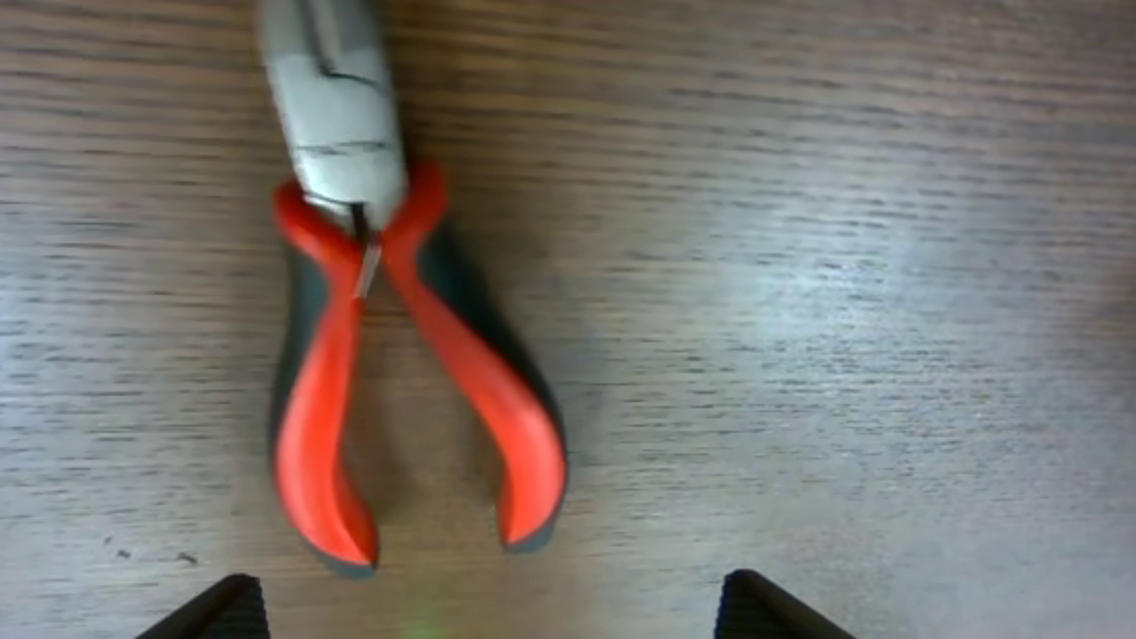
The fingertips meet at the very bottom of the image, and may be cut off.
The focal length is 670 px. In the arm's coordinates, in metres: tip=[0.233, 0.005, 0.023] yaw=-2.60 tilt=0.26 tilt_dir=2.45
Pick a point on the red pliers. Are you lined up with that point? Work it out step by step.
Red pliers: pixel (322, 392)
Going straight down, the gripper lands at: (473, 419)
Offset right in the image ≈ -0.023 m
Offset up in the image ≈ 0.021 m
Image right, in the arm's axes = (cos(yaw), sin(yaw)) = (cos(-2.60), sin(-2.60)) = (-0.857, -0.516)
Image up, in the arm's axes = (-sin(yaw), cos(yaw)) = (0.516, -0.857)
Move = offset right × image right + offset up × image up = -0.023 × (-0.857, -0.516) + 0.021 × (0.516, -0.857) = (0.031, -0.006) m
Target = tip + move = (0.233, 0.005) + (0.031, -0.006) = (0.264, -0.001) m
Length of the move = √(0.031² + (-0.006)²) = 0.032 m
Lined up (within 0.02 m)? 0.032 ≥ 0.02, so no
